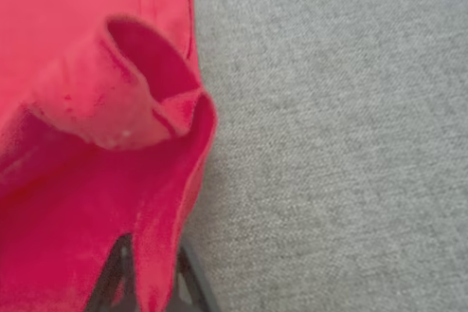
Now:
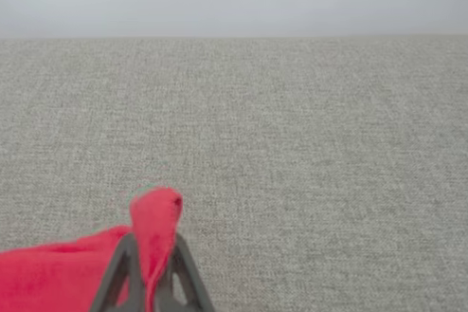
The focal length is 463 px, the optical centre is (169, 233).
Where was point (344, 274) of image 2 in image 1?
out of view
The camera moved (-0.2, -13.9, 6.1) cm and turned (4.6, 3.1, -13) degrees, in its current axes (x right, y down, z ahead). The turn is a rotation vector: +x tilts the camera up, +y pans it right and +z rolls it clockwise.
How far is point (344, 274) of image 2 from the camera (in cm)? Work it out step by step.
Same point in image 1: out of view, so can't triangulate
Depth by eye ≈ 15.3 cm
